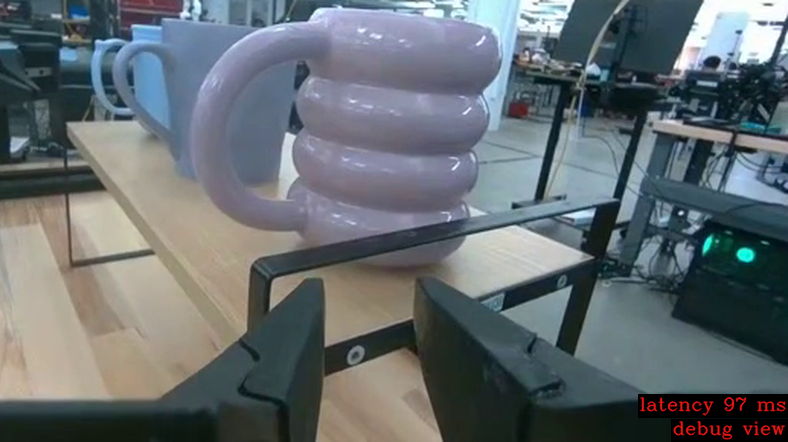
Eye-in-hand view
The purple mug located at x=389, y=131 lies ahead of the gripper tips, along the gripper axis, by 10cm.
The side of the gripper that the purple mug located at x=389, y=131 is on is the right.
